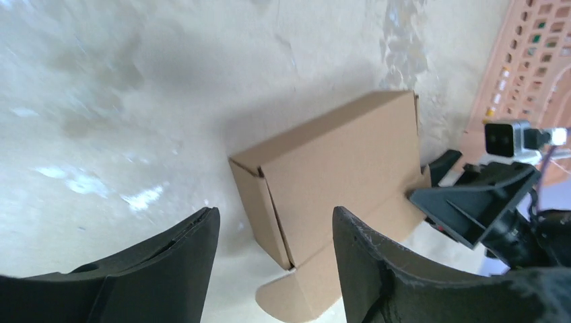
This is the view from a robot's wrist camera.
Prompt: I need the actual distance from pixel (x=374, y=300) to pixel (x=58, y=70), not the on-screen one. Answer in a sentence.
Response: Going straight from pixel (x=374, y=300) to pixel (x=58, y=70) covers 196 mm.

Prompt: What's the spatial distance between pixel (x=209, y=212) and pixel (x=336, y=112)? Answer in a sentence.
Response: In the real scene, pixel (x=209, y=212) and pixel (x=336, y=112) are separated by 183 mm, point to point.

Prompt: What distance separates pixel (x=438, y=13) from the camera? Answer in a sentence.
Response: Looking through the camera, pixel (x=438, y=13) is about 345 mm away.

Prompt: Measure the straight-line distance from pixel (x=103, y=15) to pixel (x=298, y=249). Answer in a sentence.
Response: The direct distance between pixel (x=103, y=15) and pixel (x=298, y=249) works out to 203 mm.

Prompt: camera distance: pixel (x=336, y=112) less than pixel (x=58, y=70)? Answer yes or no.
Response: No.

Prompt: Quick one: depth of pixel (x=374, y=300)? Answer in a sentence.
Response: The distance from the camera to pixel (x=374, y=300) is 78 mm.

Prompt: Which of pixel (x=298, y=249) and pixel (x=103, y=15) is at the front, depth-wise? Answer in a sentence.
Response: In the comparison between pixel (x=298, y=249) and pixel (x=103, y=15), the closer to the camera is pixel (x=103, y=15).

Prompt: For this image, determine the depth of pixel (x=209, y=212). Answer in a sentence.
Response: The distance from the camera to pixel (x=209, y=212) comes out to 131 mm.

